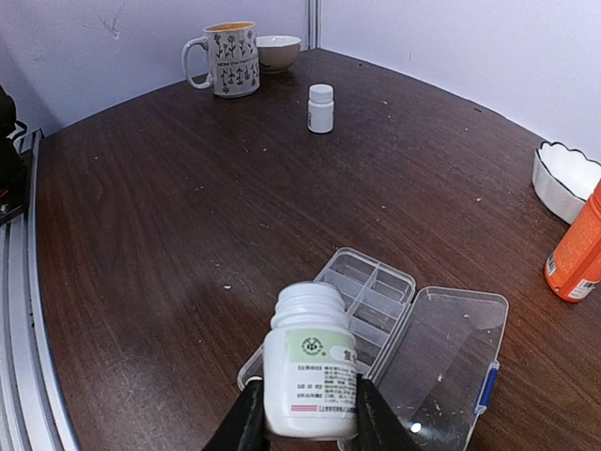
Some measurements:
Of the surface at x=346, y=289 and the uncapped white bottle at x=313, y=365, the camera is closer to the uncapped white bottle at x=313, y=365.
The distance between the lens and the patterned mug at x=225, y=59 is 44.5 cm.
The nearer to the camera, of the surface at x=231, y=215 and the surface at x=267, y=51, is the surface at x=231, y=215.
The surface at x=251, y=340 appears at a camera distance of 20.2 cm.
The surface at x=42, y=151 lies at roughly 41.0 cm from the camera.
